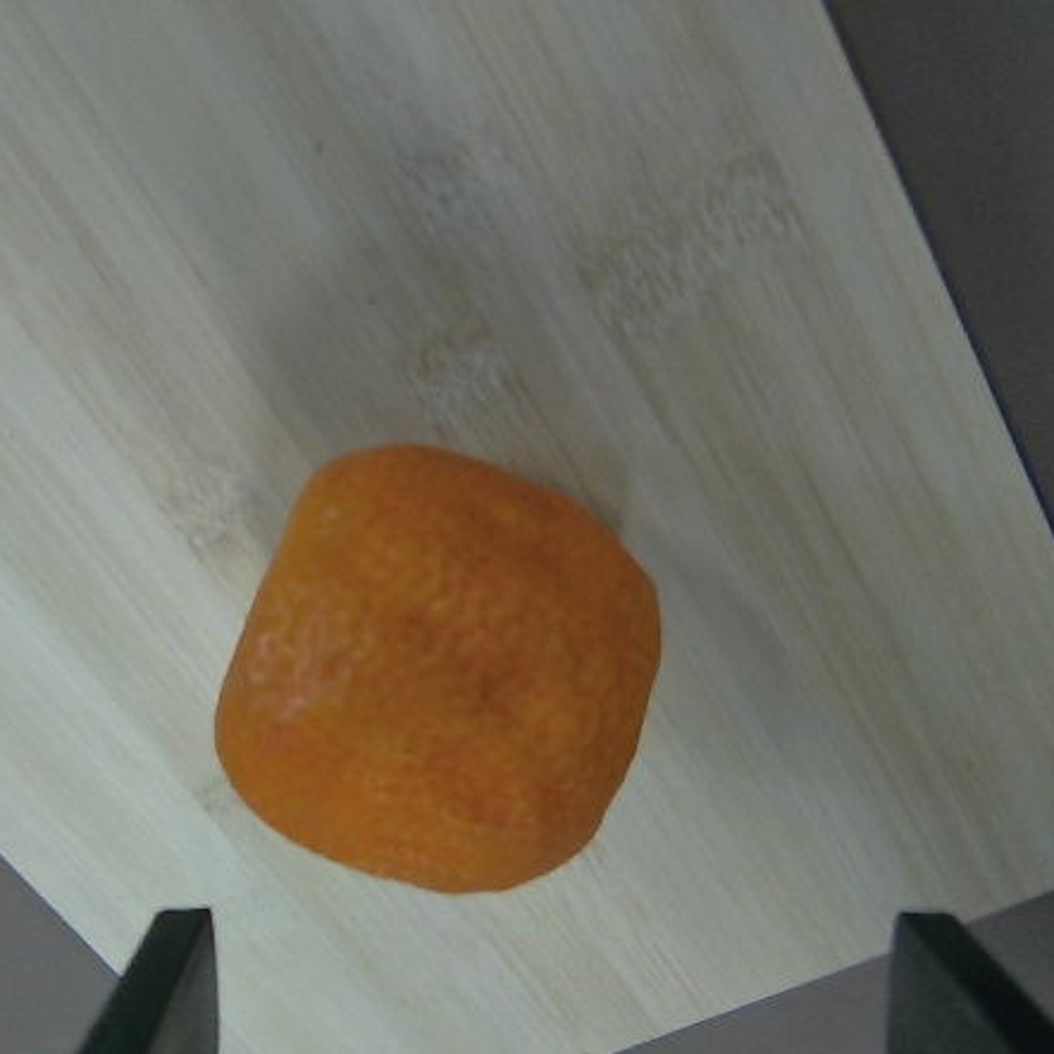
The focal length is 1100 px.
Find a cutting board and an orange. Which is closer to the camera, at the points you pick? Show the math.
Cutting board: at (51, 275), depth ≈ 19.4 cm
Orange: at (432, 697), depth ≈ 16.4 cm
Compare the depths: 16.4 < 19.4
Closer to the camera: orange
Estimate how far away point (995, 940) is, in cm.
26.1
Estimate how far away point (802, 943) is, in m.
0.253
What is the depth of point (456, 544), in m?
0.171
